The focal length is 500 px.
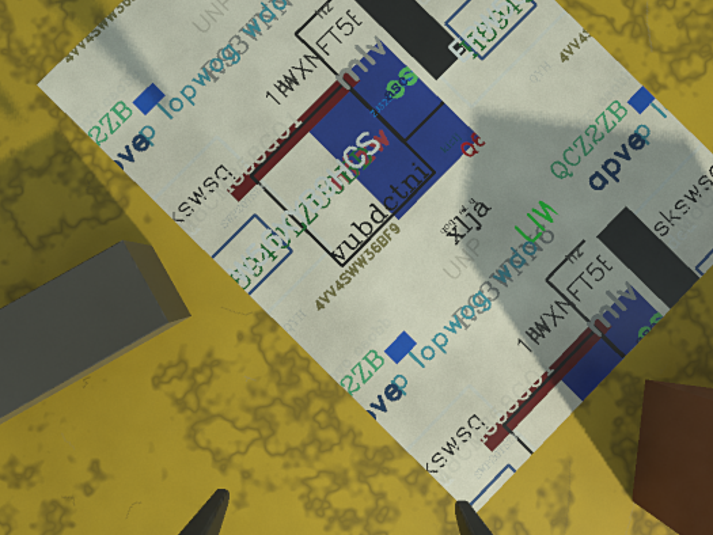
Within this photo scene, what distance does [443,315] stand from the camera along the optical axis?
24.8 cm

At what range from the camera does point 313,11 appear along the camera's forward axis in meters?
0.247

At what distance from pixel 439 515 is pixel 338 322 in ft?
0.342

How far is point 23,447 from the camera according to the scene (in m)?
0.232

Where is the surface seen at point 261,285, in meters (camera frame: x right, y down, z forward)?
(-0.046, 0.009, 0.242)

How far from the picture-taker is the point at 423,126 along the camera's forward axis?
25.0 centimetres

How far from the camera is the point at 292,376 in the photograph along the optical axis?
243 millimetres

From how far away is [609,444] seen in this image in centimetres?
25.4

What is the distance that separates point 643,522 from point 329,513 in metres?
0.152

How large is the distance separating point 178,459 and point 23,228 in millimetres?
134

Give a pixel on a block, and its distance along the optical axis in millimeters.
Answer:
(40, 344), 198 millimeters

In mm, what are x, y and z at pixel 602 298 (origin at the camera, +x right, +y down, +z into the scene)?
(120, 15, 255)

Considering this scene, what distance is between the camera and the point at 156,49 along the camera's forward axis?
0.240 meters

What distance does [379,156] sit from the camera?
0.812 feet

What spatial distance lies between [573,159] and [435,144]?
0.069m
